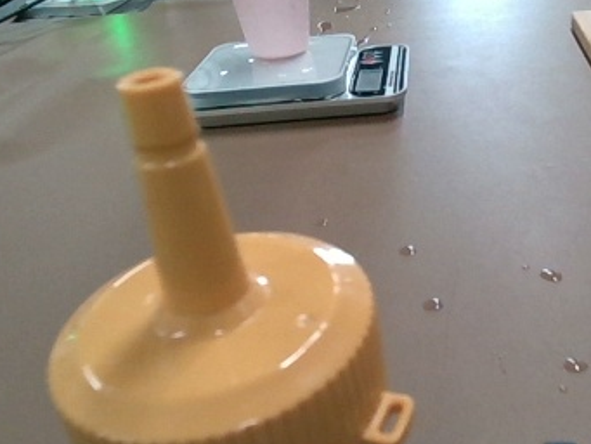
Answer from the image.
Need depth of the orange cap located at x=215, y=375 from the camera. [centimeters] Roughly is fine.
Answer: 10 cm
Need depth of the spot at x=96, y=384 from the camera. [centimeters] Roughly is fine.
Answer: 10 cm
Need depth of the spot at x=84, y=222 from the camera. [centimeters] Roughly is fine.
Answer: 50 cm
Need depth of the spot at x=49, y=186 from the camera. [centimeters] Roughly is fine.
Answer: 56 cm
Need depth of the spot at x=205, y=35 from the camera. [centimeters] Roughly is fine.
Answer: 90 cm
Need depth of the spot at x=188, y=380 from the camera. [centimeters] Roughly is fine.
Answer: 10 cm
